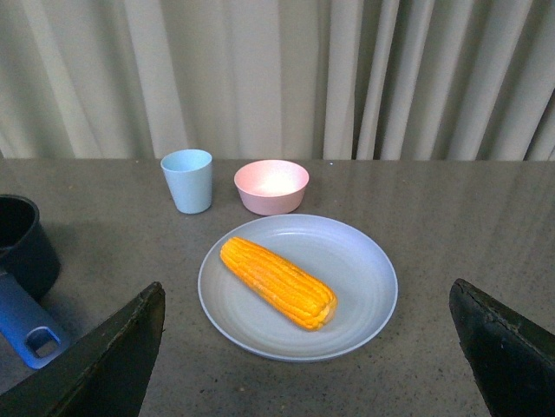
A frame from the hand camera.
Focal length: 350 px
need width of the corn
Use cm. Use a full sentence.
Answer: The width of the corn is 4.8 centimeters.
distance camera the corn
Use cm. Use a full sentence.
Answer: From the viewpoint of this photo, the corn is 35.2 centimeters away.
